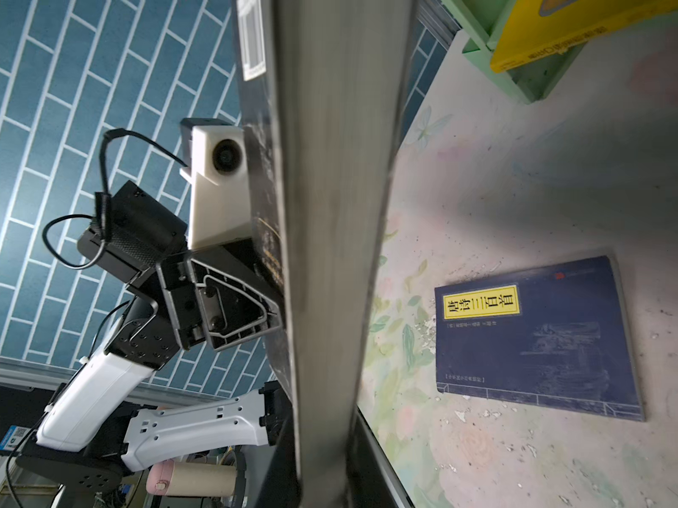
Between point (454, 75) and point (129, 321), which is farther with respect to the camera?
point (454, 75)

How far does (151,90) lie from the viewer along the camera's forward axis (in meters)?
0.52

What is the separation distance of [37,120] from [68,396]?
1.457ft

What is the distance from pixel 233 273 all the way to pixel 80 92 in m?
0.54

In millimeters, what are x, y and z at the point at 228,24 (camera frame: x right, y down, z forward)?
(-208, -402, 538)

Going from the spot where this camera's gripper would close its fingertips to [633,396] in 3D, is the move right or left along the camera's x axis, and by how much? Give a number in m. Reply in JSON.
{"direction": "right", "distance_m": 0.240}

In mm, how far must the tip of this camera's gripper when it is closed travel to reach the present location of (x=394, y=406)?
383

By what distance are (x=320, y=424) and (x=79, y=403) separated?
1.361 feet

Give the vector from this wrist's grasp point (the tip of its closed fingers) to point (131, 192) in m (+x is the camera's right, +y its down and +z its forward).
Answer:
(-0.180, -0.105, 0.156)

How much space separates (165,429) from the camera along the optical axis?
40.3 centimetres

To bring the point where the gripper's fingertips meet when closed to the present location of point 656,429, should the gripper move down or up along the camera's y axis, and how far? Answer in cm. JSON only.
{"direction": "down", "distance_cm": 7.2}

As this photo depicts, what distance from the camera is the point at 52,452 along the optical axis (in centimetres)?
33.3

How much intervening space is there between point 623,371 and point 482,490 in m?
0.17

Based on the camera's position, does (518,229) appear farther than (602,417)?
Yes

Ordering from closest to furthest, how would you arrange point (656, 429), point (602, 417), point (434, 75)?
point (656, 429) < point (602, 417) < point (434, 75)

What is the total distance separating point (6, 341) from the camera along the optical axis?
51.7 cm

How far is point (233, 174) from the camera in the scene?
187mm

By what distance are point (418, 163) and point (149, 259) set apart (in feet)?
1.68

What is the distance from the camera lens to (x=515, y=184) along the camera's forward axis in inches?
15.99

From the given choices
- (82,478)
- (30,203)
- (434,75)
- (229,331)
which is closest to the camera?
(229,331)

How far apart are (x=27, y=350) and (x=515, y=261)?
88.7cm

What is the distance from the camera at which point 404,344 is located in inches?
18.03

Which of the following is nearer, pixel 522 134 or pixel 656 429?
pixel 656 429

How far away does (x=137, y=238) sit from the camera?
246 mm

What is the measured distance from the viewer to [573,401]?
26.8 centimetres

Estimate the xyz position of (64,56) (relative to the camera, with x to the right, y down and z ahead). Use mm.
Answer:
(-457, -308, 457)

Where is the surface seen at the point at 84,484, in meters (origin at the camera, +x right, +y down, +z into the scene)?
(-0.348, 0.294, 0.358)
